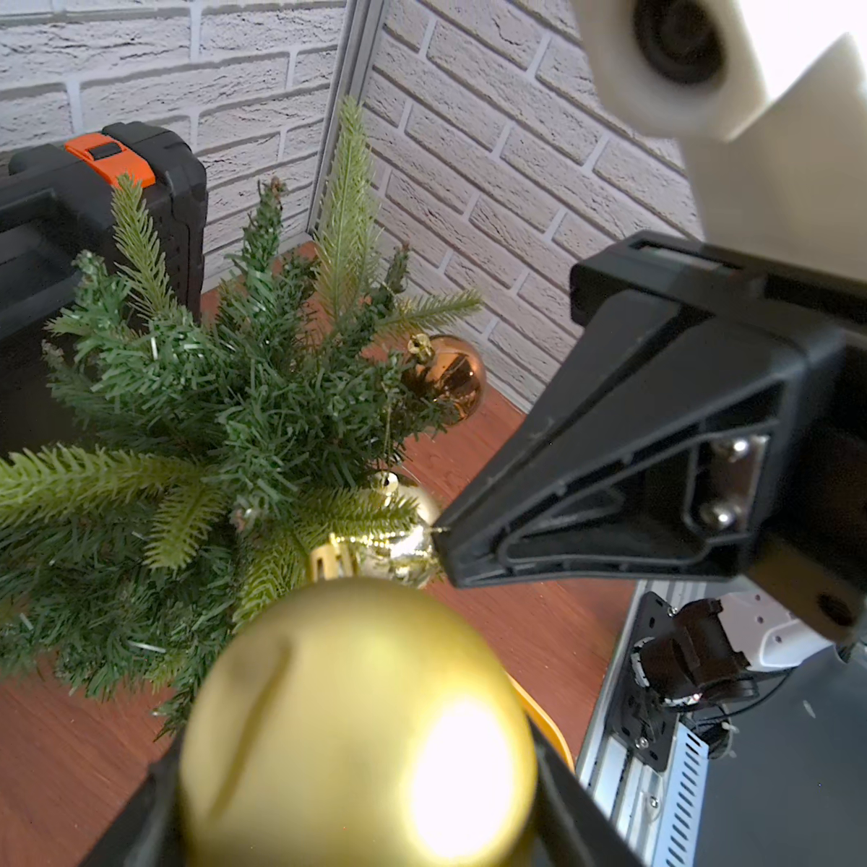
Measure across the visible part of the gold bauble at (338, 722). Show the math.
Real size ≈ 5.2 cm
Opposite edges: (188, 722), (527, 722)
Size in the image = 527 − 188 = 339 px
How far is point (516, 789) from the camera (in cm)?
6.9
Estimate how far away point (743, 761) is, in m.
0.569
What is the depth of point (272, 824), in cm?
6.3
